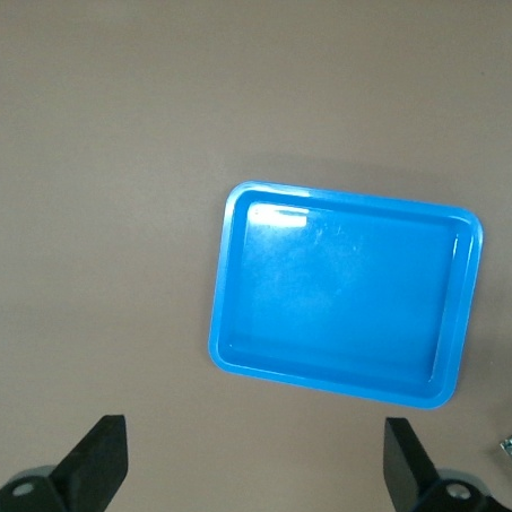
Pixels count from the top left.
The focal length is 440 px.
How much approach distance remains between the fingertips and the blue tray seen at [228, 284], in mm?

445

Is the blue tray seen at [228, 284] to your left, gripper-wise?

Yes

